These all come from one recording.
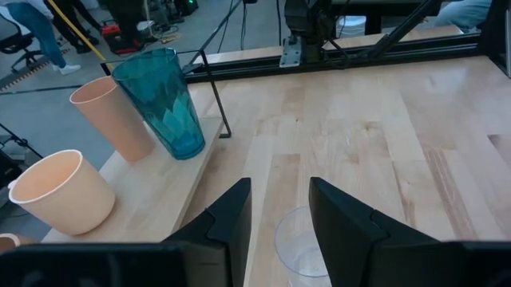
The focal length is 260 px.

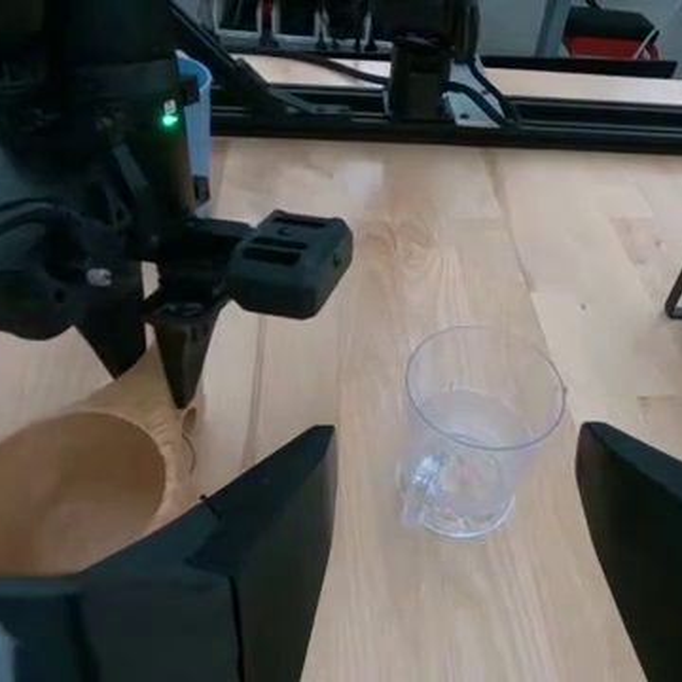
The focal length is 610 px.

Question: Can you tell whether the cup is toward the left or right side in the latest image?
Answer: right

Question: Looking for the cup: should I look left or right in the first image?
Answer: left

